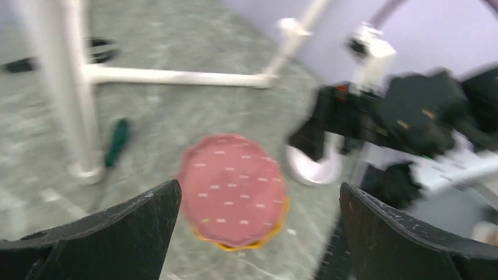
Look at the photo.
how much further forward from the gripper tips to the pink dotted plate near <230, 177>
Measure in millimeters. Answer: 194
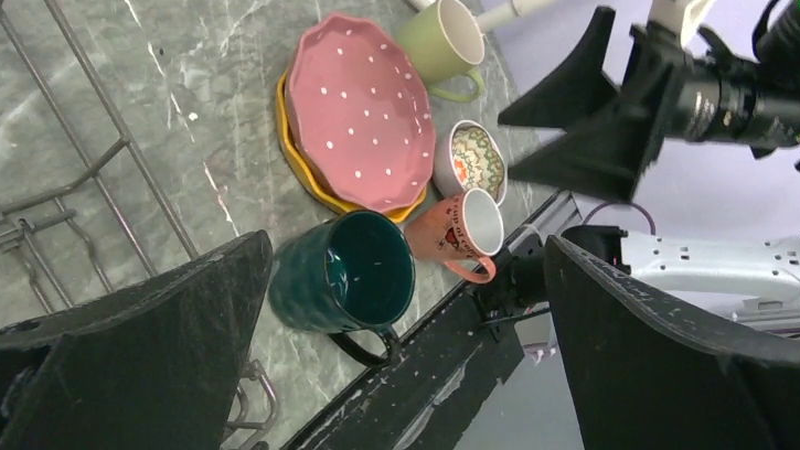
how much further forward from the gripper tips to the mug near <440, 39>
Measure in millimeters. Answer: 355
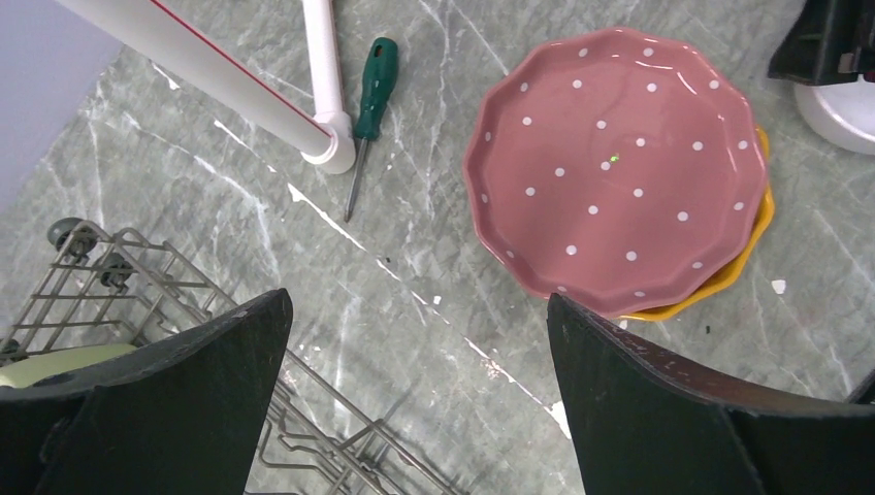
how much further forward from the gripper tips to the pink plate near <615, 164>
Measure in millimeters. Answer: 164
